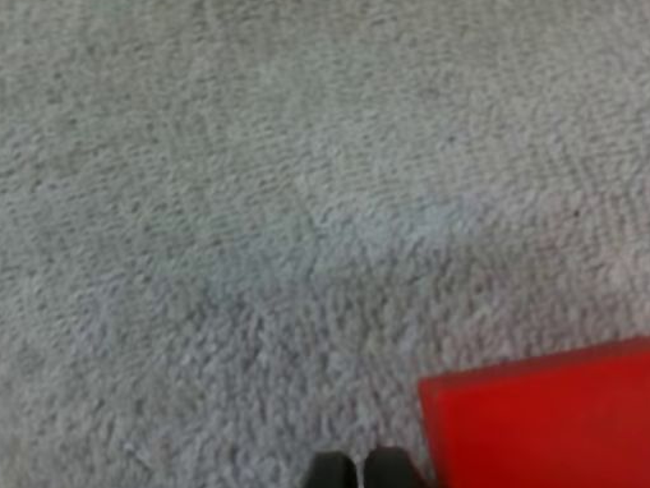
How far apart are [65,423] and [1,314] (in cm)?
2.2

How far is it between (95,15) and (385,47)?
0.05 meters

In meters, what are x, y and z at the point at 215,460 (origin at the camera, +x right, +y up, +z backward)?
(-0.018, -0.035, -0.125)

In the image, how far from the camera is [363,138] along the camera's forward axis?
0.424 ft

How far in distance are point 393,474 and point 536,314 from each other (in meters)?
0.05

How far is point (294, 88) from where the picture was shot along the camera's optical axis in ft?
0.43

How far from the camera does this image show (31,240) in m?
0.13

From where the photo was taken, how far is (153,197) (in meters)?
0.13

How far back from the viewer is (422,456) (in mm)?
120

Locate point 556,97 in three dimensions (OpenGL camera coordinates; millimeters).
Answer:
(37, 24, -127)

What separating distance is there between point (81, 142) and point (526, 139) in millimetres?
75

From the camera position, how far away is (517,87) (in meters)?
0.13

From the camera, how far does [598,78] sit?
12.7 centimetres

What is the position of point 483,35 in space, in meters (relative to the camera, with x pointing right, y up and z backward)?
(0.026, 0.034, -0.130)

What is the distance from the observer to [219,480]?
124 mm

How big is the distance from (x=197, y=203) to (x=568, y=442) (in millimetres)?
71

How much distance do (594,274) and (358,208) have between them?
0.127ft

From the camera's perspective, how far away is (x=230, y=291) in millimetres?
128
